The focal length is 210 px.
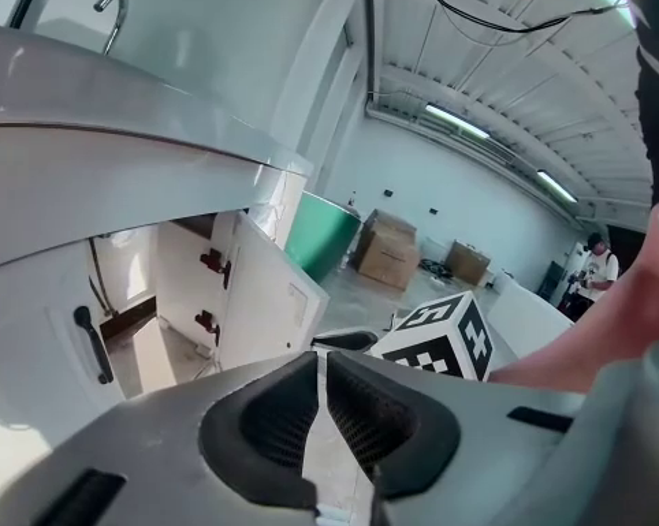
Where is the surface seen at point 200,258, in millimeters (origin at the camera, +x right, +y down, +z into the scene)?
(-276, -7, 395)

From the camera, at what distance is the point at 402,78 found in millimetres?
2446

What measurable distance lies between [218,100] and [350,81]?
2.095 meters

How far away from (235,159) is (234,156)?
1.7 cm

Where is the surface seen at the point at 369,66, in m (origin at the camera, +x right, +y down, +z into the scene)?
(0.662, -2.975, 2.364)

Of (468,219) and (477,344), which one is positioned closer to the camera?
(477,344)

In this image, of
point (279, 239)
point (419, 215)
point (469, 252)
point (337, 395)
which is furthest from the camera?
point (419, 215)

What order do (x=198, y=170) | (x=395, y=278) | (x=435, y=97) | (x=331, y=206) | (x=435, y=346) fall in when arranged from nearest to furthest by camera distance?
(x=435, y=346) < (x=198, y=170) < (x=331, y=206) < (x=395, y=278) < (x=435, y=97)

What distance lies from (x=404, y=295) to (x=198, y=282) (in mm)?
1926

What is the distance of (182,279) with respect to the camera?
43.8cm

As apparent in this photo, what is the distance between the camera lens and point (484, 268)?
378.4 centimetres

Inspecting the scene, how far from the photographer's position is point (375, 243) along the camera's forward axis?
1.984 m

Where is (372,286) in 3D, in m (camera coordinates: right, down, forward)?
(0.413, 0.224, 1.962)

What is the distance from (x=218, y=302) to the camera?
0.440 meters

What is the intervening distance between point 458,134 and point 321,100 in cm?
313.6

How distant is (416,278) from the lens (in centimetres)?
272.9

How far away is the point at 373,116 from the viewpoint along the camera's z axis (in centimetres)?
380.5

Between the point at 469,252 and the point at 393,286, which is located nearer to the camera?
the point at 393,286

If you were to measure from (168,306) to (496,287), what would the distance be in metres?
5.656

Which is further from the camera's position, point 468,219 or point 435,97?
point 468,219

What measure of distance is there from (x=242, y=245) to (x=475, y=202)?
205.07 inches

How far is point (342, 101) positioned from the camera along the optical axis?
6.939 feet

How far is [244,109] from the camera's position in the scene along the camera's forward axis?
0.956m
